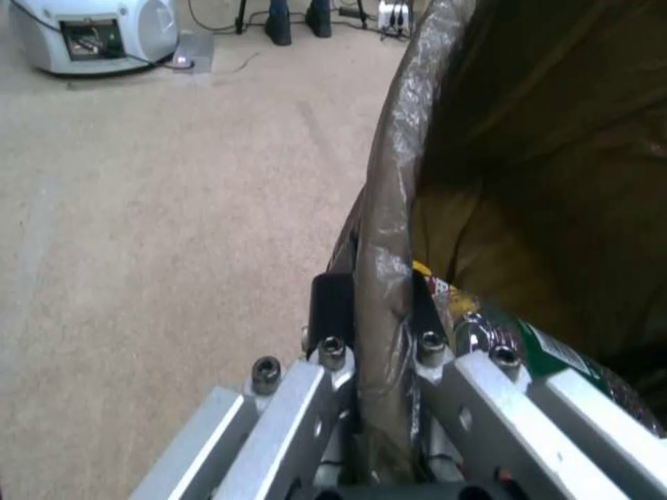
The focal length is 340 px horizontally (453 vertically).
In this photo, of the surface at (325, 135) and the surface at (85, 294), the one closer to the camera is the surface at (85, 294).
The surface at (114, 94) and the surface at (381, 41) sit about 123.9 centimetres from each other.
The photo places the surface at (307, 249) at a depth of 80.5 centimetres.
Of the surface at (61, 36) and the surface at (128, 324), the one sitting further away is the surface at (61, 36).
Relative to the camera, the surface at (114, 94) sits at a depth of 119.6 centimetres.
The z-distance from the camera to the surface at (381, 41) is 178.0 centimetres.
